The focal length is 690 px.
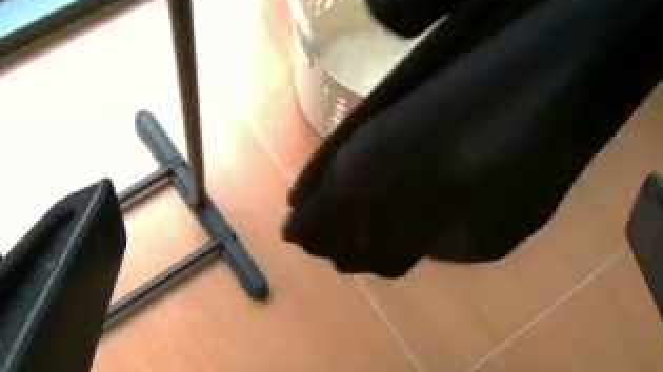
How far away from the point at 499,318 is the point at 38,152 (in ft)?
2.937

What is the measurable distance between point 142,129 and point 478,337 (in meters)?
0.723

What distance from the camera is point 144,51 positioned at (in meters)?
1.327

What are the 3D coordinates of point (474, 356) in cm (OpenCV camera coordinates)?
(26.5, 31.5, 124.7)

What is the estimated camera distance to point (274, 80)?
1352 mm

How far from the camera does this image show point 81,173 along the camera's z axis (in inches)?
48.50

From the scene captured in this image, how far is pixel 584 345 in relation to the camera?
1279mm

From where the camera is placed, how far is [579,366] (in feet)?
4.146

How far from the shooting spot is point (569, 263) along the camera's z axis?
133.4cm

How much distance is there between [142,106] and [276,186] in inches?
11.43

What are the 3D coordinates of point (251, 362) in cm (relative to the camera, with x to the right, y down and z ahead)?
(-13.8, 30.8, 117.7)

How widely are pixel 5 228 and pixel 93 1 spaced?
1.485 feet

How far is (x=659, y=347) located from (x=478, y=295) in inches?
14.57

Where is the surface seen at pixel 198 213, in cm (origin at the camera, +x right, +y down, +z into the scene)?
(-23.3, 5.0, 121.7)

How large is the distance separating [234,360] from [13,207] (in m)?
0.468

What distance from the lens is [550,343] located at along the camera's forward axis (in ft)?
4.174

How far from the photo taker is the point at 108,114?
4.177 feet

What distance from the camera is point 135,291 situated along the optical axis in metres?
1.172
